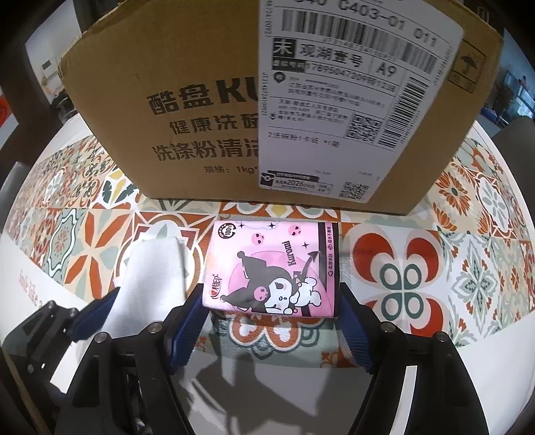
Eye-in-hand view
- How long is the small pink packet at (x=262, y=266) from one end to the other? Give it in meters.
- roughly 0.067 m
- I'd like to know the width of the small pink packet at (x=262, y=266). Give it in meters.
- roughly 0.047 m
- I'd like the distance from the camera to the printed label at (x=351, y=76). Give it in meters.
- roughly 0.057 m
